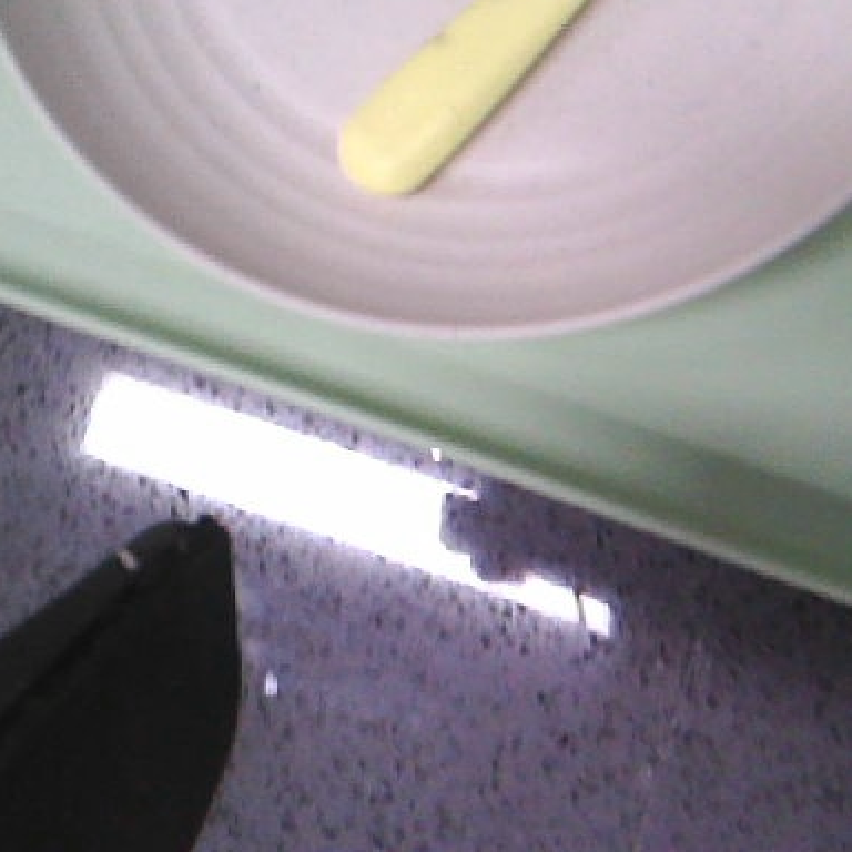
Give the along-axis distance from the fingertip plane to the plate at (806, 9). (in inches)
Roughly 5.9 inches ahead of the tips.
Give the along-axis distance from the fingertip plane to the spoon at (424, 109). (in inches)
Roughly 5.4 inches ahead of the tips.
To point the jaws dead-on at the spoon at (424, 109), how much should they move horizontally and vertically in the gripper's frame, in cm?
Move 3.2 centimeters left and 2.5 centimeters up.
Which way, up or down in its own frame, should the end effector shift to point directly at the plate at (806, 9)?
The gripper should go up.
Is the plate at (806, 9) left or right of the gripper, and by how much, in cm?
Estimate: 5.1 centimeters right.
